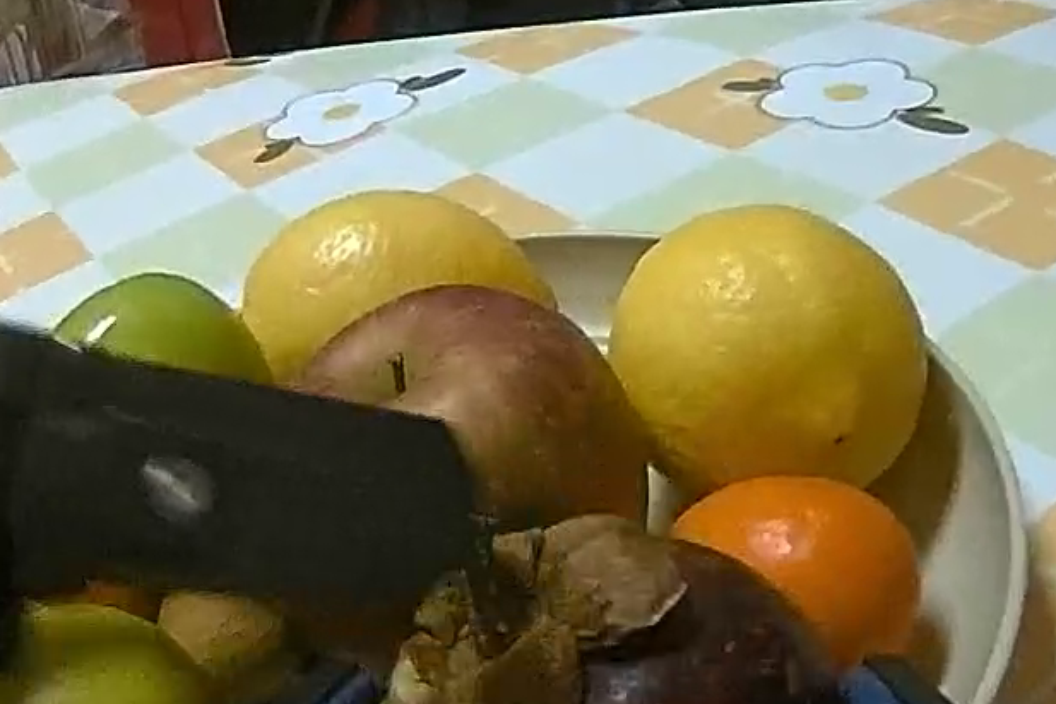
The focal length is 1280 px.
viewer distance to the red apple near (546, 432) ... 185 mm.
